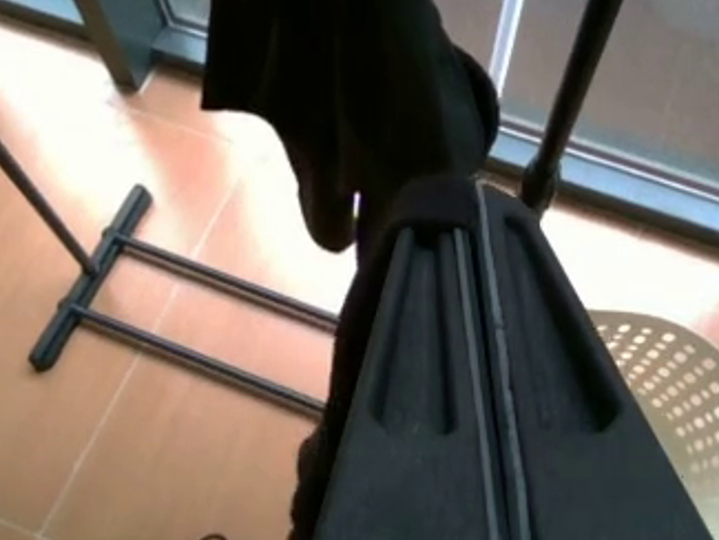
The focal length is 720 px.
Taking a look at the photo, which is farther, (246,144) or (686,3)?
(246,144)

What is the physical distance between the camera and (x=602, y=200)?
1.49 metres

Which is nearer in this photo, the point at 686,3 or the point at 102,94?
the point at 686,3

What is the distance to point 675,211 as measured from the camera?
1.43m

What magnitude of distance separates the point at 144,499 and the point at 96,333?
1.044ft

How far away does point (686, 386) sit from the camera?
115.6 cm

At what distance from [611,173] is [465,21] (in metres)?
0.46

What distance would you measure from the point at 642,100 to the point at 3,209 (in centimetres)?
126.3

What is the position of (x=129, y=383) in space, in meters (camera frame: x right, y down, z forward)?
(-0.413, 0.203, 1.332)

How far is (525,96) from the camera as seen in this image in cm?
140.4

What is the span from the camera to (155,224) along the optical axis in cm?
144.9

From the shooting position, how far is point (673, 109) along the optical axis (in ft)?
4.16

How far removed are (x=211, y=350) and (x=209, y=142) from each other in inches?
17.78

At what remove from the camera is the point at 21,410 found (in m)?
1.31

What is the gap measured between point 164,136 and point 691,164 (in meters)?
1.09

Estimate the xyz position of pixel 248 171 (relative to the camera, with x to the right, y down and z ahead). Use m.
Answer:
(-0.226, -0.207, 1.491)

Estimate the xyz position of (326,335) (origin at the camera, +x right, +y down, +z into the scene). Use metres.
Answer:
(-0.060, 0.119, 1.357)

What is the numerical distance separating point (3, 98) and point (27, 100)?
0.05 metres

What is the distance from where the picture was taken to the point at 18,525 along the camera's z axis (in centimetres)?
124.3

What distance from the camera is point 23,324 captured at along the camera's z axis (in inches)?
54.09
